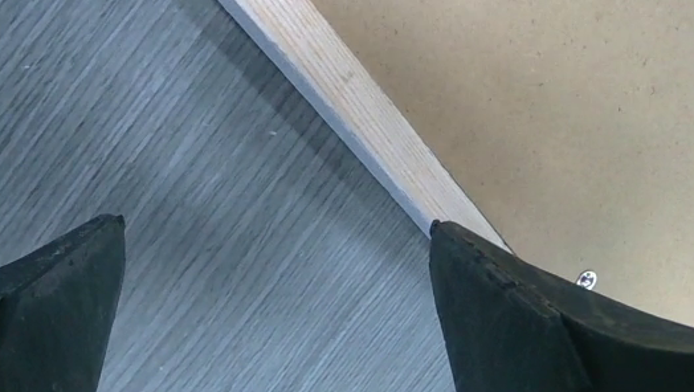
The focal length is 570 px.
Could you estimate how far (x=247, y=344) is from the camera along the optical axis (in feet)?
0.63

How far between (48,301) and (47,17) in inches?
3.14

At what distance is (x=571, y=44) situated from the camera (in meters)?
0.19

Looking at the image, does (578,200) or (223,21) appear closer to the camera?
(223,21)

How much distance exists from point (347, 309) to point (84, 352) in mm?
105

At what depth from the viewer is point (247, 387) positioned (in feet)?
0.65

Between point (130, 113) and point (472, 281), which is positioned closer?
point (472, 281)

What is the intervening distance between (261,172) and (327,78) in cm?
3.9

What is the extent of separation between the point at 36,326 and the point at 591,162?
180mm

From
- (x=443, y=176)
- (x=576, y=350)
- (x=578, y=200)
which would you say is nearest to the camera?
(x=576, y=350)

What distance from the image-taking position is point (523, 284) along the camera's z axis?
0.334ft

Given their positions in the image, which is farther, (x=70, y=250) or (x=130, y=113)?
(x=130, y=113)

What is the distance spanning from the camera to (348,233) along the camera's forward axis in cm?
19.6

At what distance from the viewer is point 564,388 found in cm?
8.4

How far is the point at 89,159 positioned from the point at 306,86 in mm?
64

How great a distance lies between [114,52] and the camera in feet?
0.48

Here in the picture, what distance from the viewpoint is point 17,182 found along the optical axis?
14.7cm

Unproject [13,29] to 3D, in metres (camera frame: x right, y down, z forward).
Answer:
(-0.085, -0.042, 0.135)

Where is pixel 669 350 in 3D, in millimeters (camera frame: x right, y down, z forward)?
(35, 17, 67)

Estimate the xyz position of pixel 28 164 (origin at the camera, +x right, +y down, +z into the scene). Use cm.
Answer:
(-8.7, -0.8, 14.7)

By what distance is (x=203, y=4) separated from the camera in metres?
0.15

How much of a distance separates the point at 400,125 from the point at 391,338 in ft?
0.29

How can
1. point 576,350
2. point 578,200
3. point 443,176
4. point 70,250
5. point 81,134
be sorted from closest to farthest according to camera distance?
1. point 576,350
2. point 70,250
3. point 81,134
4. point 443,176
5. point 578,200
